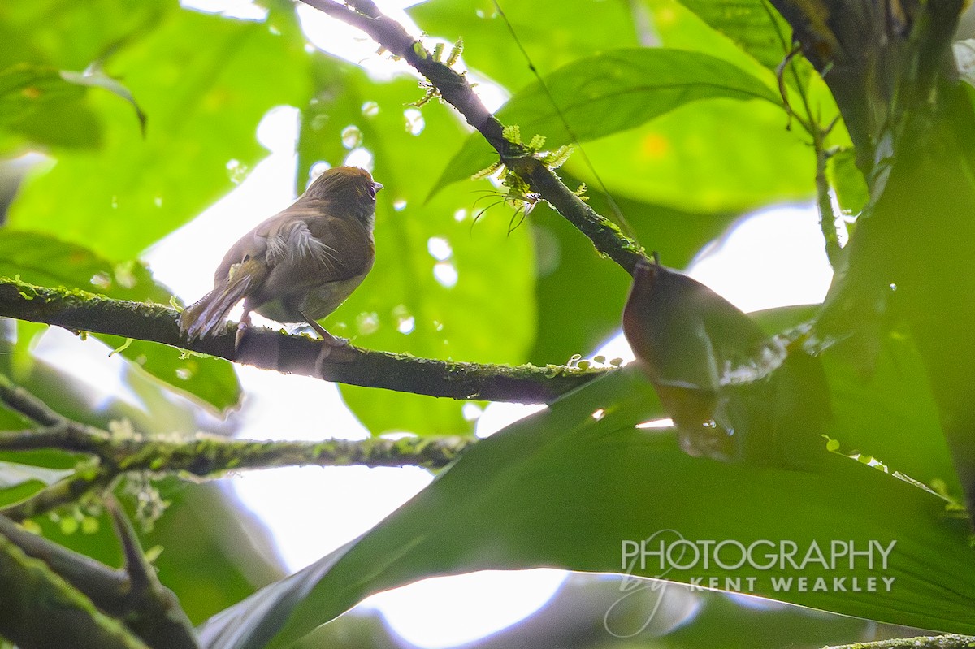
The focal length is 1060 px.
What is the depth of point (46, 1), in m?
0.449
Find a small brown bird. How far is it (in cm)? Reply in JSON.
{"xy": [296, 258], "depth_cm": 43.8}
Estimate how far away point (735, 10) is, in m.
0.357
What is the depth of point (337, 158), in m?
0.449
